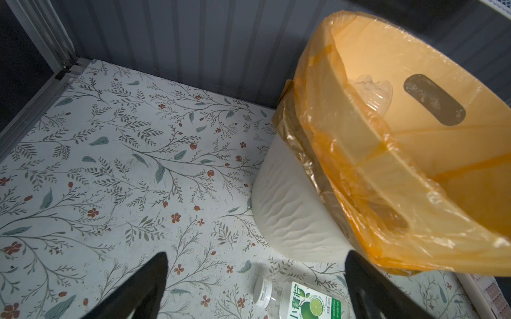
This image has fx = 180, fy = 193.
lateral move to align with the floral table cover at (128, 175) = Left: 24 cm.
sensor-to-floral table cover distance = 34 cm.
